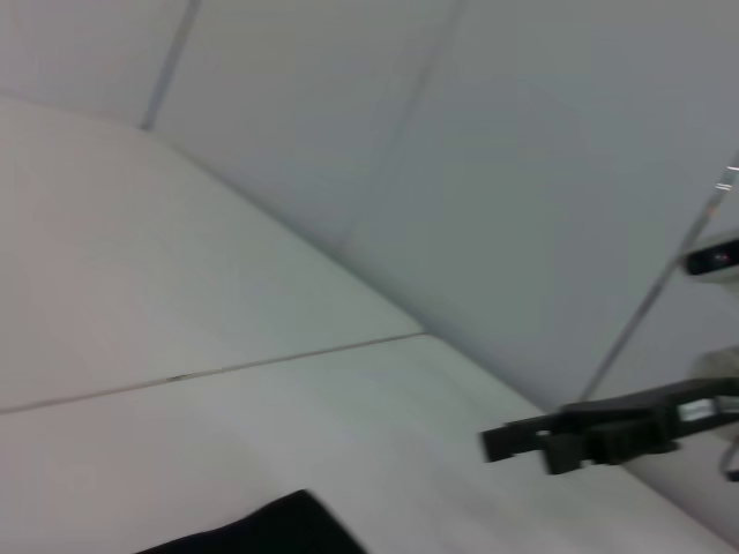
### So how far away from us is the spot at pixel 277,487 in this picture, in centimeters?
44.3 centimeters

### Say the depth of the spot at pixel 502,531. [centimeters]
53.8 centimeters

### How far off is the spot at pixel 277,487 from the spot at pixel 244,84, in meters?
0.725 meters

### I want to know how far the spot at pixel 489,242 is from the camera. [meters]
0.880 meters

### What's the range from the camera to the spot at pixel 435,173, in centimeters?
90.8 centimeters

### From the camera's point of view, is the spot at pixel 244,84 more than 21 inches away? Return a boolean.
true

